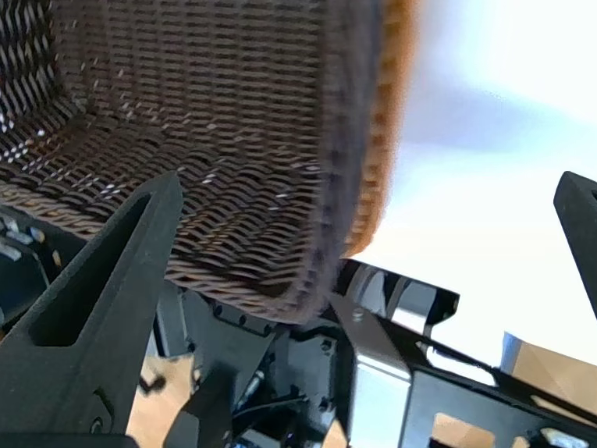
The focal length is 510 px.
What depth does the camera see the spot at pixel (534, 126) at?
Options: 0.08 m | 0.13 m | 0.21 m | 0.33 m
0.33 m
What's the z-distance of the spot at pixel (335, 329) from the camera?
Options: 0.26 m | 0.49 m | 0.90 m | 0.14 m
0.49 m
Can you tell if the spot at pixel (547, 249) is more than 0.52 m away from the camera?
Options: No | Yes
No
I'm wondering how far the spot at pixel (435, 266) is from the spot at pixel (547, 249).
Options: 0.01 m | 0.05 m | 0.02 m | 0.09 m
0.09 m
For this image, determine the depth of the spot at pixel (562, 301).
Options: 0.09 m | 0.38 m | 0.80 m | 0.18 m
0.38 m
